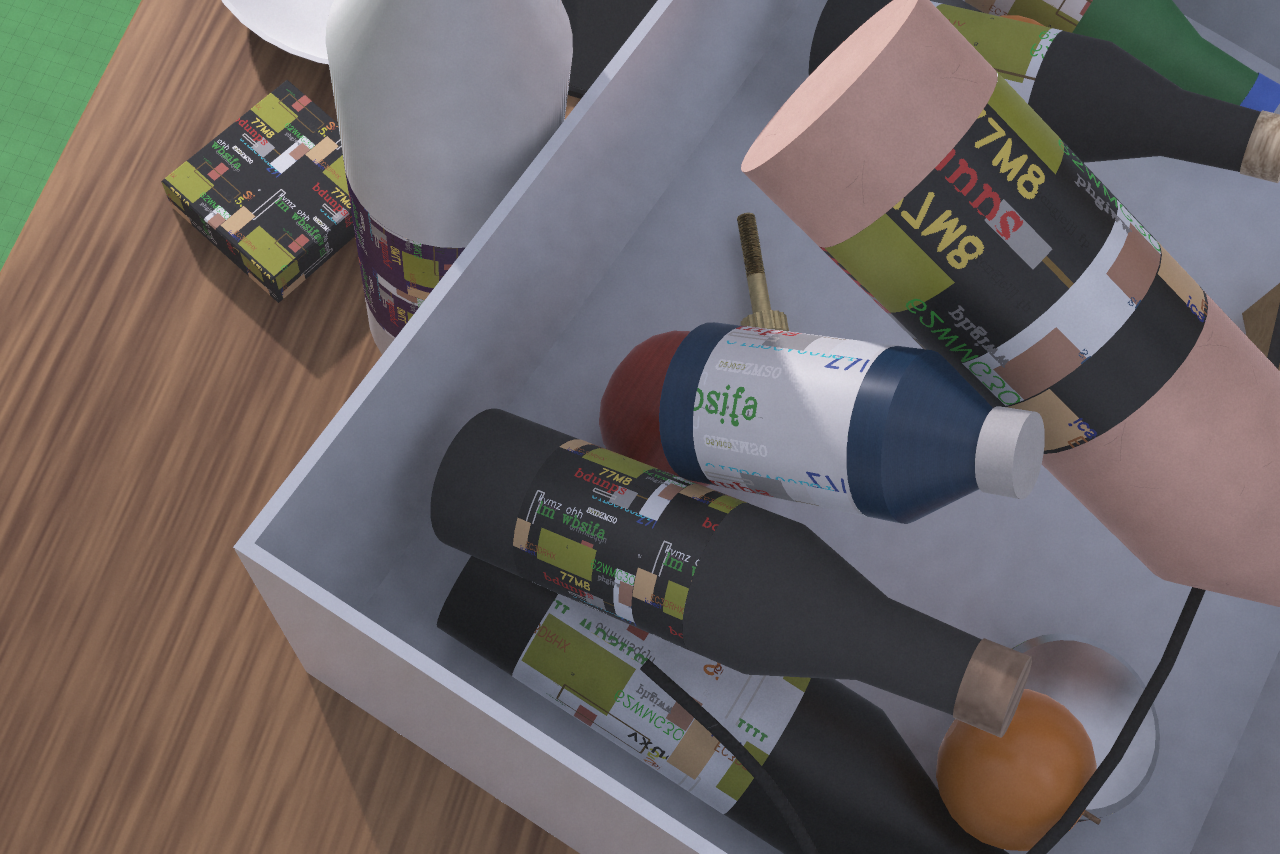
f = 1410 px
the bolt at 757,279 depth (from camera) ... 72.5cm
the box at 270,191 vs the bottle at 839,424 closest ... The bottle
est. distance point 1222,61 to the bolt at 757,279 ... 29.2cm
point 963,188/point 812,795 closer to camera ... Point 963,188
